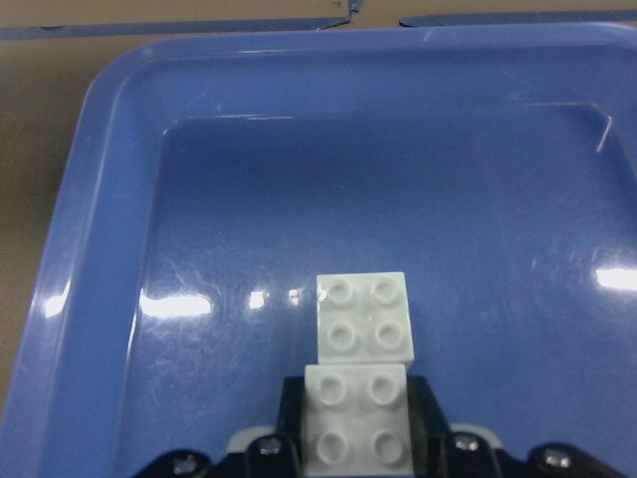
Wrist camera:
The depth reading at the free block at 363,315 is 16.0 cm.
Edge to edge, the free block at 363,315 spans 3.2 cm.
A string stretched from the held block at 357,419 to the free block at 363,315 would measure 3.5 cm.
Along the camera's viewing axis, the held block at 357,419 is 14.1 cm out.
